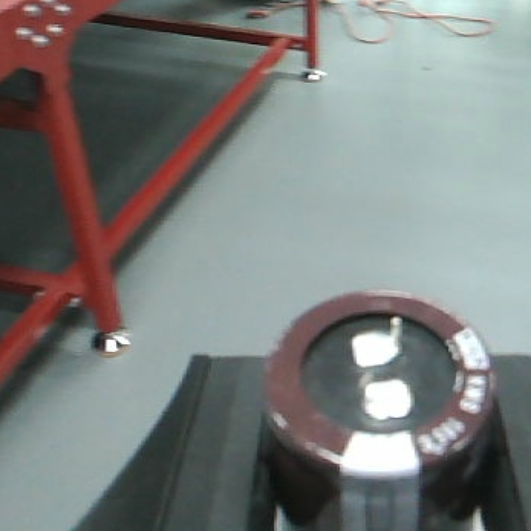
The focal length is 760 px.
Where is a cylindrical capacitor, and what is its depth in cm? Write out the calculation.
Location: (380, 381)
Endpoints: (273, 443), (485, 443)
Span in pixels = 485 - 273 = 212 px
Physical span ≈ 2.7 cm
Distance from the camera = focal length * physical span / span in pixels = 760 * 2.7 / 212 = 9.7 cm
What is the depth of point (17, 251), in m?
1.835
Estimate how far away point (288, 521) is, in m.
0.108
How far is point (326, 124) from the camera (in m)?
2.359
